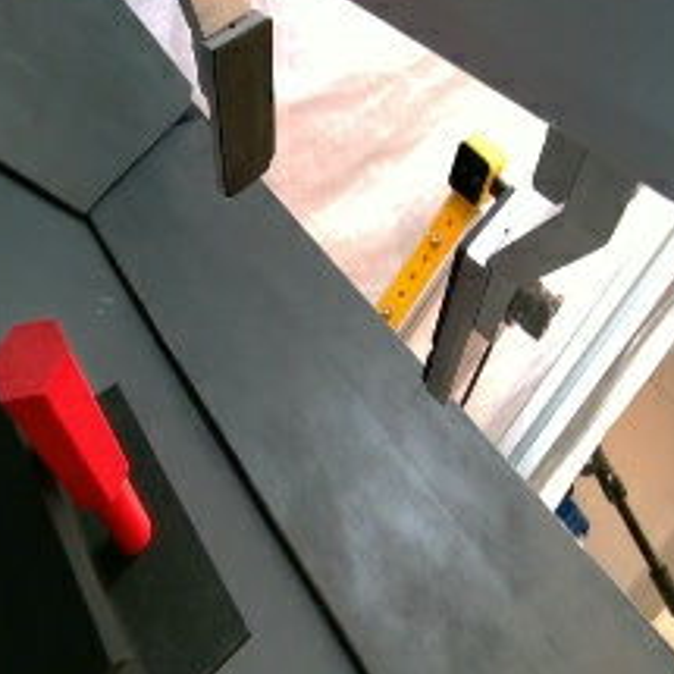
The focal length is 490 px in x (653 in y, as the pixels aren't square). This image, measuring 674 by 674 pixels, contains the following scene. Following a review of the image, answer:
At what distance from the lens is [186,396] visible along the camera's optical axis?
0.41 metres

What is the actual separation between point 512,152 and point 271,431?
37.5 cm

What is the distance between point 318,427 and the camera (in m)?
0.42

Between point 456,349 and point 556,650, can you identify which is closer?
point 456,349

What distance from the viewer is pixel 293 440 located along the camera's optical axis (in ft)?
1.33

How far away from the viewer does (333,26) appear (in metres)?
0.64

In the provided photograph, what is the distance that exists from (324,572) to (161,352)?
0.676 feet

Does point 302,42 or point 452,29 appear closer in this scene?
point 452,29

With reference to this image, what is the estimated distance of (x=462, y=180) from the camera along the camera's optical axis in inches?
21.09

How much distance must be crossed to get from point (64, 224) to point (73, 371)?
0.38 metres

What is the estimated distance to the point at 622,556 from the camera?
3751 millimetres

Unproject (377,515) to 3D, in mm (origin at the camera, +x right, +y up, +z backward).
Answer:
(32, -105, -385)

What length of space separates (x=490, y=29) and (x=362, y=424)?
370 millimetres

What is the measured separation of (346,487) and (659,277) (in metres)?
0.33

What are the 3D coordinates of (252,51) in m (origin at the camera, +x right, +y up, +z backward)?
(-0.024, 0.061, -0.140)

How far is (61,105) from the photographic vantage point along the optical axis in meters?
0.47

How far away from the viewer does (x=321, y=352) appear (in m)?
0.47

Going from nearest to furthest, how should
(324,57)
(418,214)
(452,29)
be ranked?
(452,29)
(418,214)
(324,57)

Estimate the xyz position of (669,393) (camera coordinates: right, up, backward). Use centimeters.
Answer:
(288.9, -37.3, -443.0)

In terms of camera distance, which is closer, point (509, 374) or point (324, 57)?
point (509, 374)

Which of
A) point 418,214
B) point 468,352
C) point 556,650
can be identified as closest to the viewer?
point 468,352

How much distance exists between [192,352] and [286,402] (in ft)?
0.30

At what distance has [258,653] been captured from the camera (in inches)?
10.14
